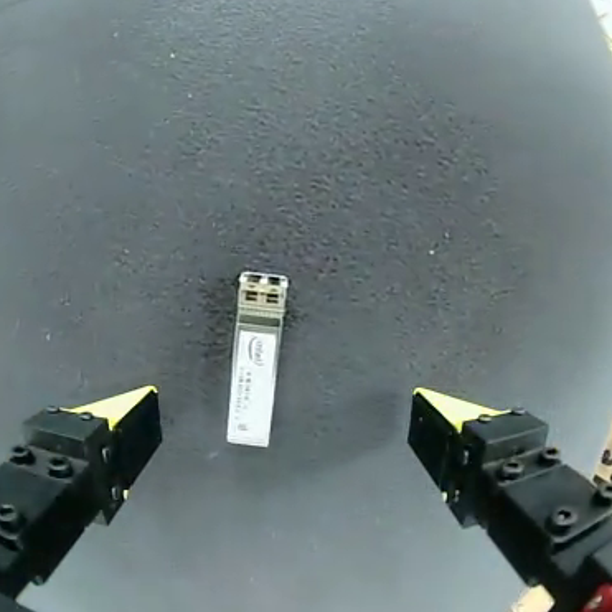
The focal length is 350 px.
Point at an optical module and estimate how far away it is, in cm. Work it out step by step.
Location: (259, 380)
Edges: (233, 357), (277, 361)
Size in the image = sqrt((277 - 233)^2 + (361 - 357)^2) = 44 px
Physical size ≈ 1.3 cm
Distance = focal length * physical size / size in the image = 350 * 1.3 / 44 = 10.3 cm
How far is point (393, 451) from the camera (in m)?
0.103
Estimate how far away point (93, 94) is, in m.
0.104
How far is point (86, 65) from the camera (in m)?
0.105
